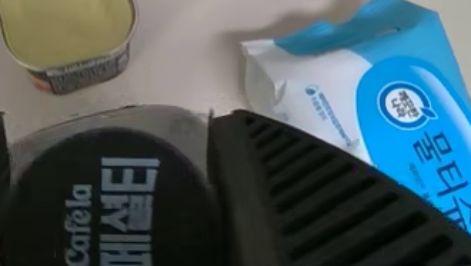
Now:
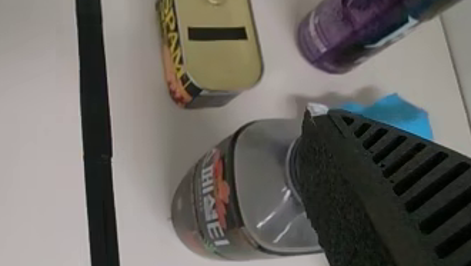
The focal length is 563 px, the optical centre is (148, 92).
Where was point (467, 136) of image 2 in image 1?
out of view
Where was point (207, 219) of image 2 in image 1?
out of view
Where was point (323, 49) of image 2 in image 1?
out of view
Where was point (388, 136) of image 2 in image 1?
on the gripper
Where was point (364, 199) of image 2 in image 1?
on the gripper
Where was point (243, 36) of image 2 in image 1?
out of view
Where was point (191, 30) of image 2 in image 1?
out of view
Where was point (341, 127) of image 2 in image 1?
on the gripper
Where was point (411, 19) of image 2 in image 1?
out of view
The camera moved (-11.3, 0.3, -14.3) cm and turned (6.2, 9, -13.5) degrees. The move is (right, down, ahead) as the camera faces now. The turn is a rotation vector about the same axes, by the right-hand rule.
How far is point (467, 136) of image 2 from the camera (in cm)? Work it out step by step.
Match in image 1: out of view, so can't triangulate
Estimated depth ≈ 46.1 cm
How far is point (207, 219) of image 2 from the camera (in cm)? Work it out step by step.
Match in image 1: out of view, so can't triangulate
Estimated depth ≈ 30.5 cm
